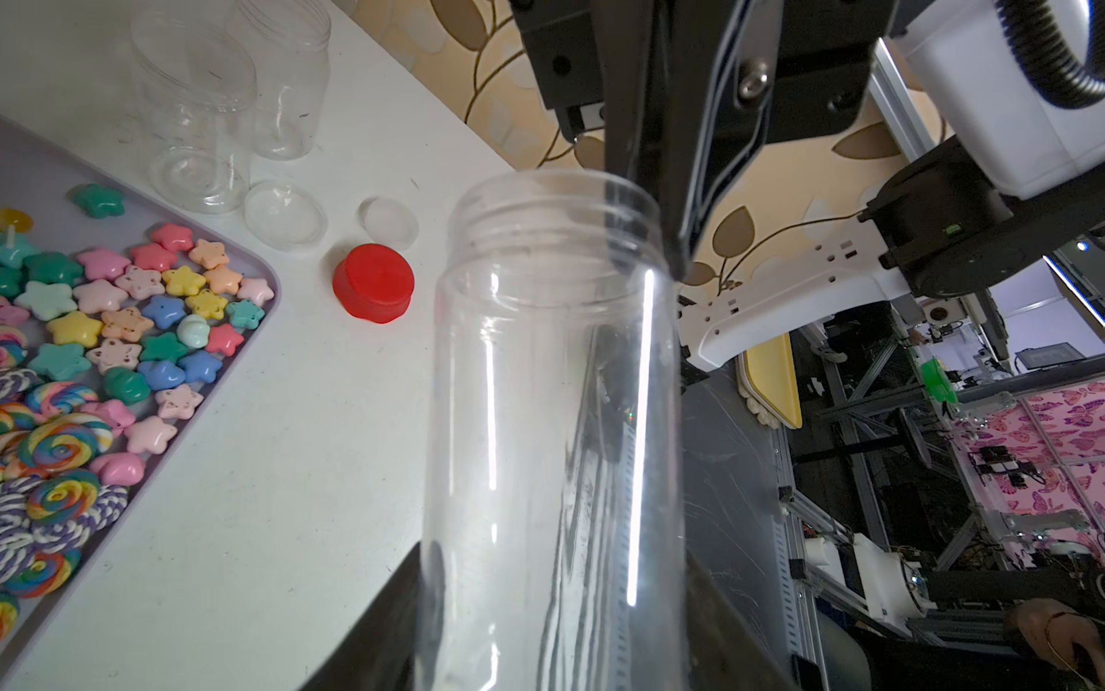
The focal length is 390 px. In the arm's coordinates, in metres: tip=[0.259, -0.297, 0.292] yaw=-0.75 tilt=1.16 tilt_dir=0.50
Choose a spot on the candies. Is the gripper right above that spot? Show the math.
Candies: at (120, 341)
Going straight down, the gripper lands at: (325, 600)
Gap right in the image ~ -0.168 m
Gap up in the image ~ 0.132 m
Image right, in the arm's axes = (cos(yaw), sin(yaw)) = (cos(-0.75), sin(-0.75)) = (0.732, -0.682)
Image up, in the arm's axes = (-sin(yaw), cos(yaw)) = (0.682, 0.732)
Move = gap right * image right + gap up * image up = -0.168 * (0.732, -0.682) + 0.132 * (0.682, 0.732) = (-0.033, 0.211) m
New position = tip + move = (0.259, -0.297) + (-0.033, 0.211) = (0.226, -0.086) m
Length of the move = sqrt((-0.033)**2 + 0.211**2) = 0.214 m
Lined up (within 0.02 m)? 0.214 >= 0.02, so no
